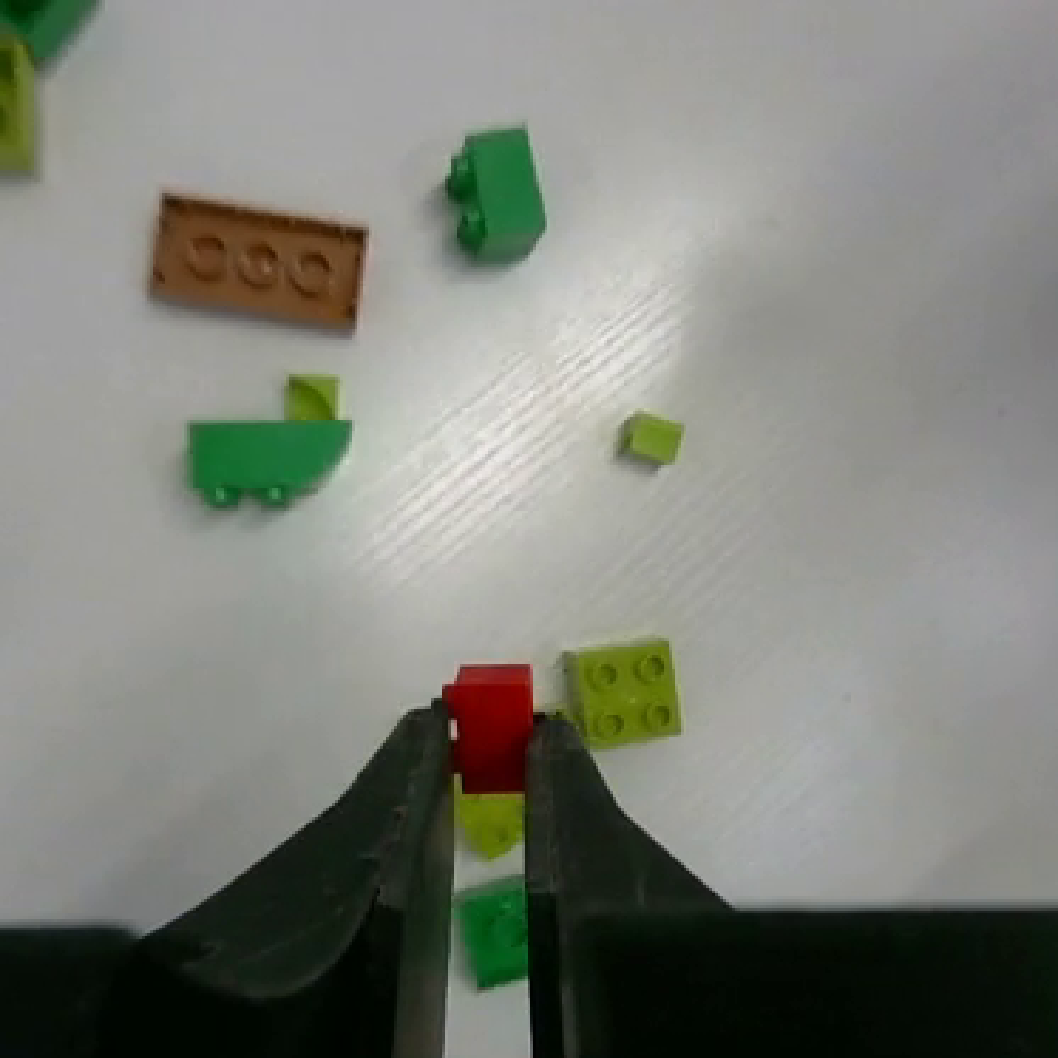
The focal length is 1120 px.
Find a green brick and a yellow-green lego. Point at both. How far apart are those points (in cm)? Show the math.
Green brick: pixel (625, 685), depth: about 36.0 cm
Yellow-green lego: pixel (492, 821), depth: about 35.2 cm
Offset in the image plane: about 6.0 cm
Depth offset = 36.0 - 35.2 = 0.8 cm
Straight-line distance = sqrt(offset in the image plane^2 + depth offset^2) = sqrt(6.0^2 + 0.8^2) = 6.1 cm
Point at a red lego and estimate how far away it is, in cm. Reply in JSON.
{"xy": [492, 699], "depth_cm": 14.2}
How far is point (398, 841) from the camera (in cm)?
9.8
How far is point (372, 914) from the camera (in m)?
0.082
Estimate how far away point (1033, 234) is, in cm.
40.7
